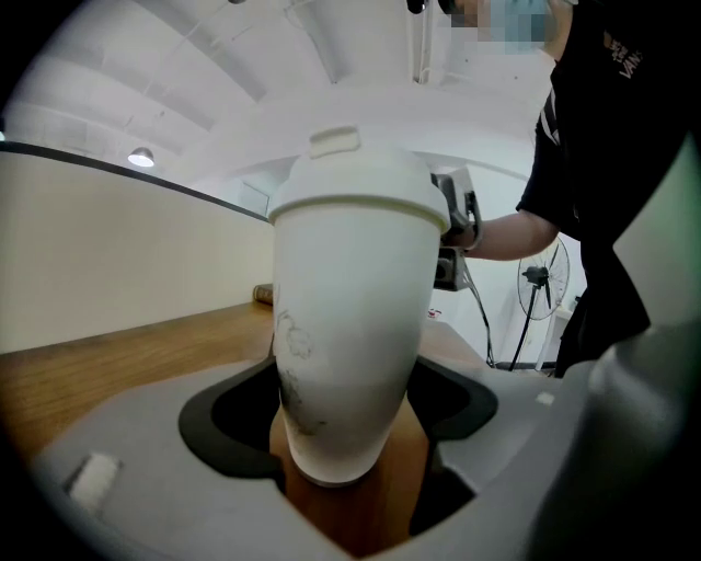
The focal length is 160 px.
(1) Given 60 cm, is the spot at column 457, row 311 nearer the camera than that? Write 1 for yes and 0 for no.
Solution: 0
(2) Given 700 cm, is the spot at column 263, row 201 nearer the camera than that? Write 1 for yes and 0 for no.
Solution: 1
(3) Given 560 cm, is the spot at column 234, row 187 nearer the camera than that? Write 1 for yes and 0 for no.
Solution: 1
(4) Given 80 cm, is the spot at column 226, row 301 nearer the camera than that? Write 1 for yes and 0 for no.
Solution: 1
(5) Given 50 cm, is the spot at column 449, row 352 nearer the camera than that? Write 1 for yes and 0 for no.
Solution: 1
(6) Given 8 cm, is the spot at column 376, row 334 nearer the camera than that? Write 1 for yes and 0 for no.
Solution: 1
